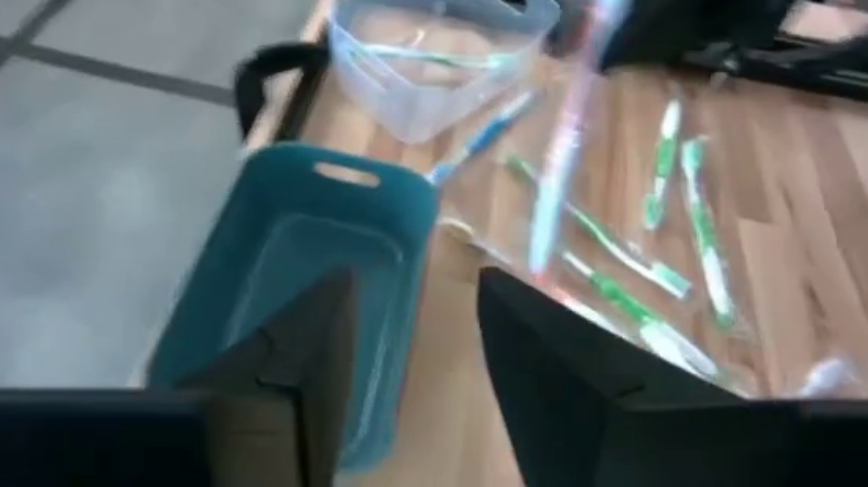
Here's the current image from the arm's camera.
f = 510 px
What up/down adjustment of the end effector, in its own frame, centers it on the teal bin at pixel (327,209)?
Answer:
8.5 centimetres down
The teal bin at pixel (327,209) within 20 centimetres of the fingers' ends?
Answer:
nope
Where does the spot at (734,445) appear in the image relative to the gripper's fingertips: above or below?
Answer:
below
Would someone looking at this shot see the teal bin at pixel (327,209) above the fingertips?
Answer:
yep
